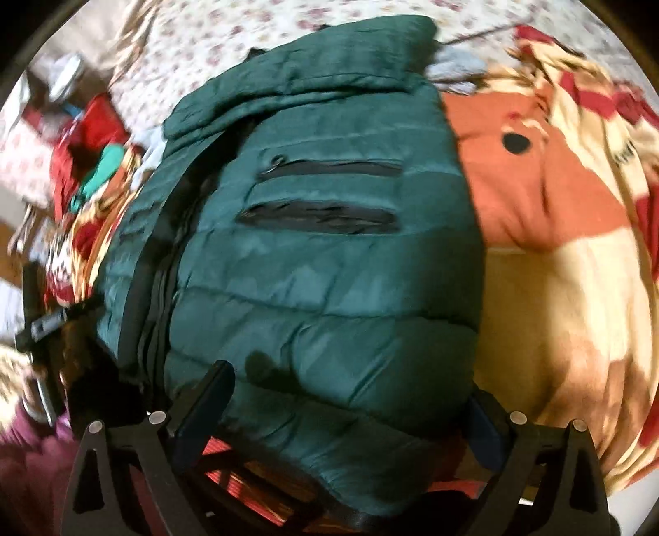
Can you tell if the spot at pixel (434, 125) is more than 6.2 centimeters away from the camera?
Yes

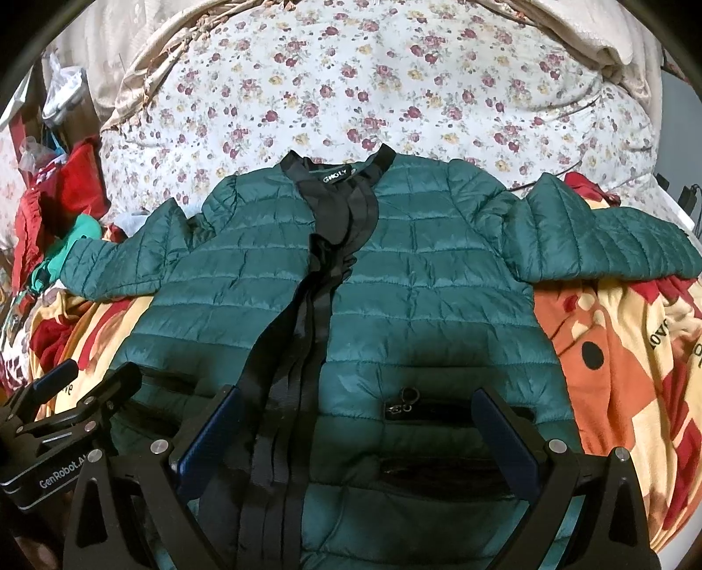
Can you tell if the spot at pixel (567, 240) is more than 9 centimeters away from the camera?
Yes

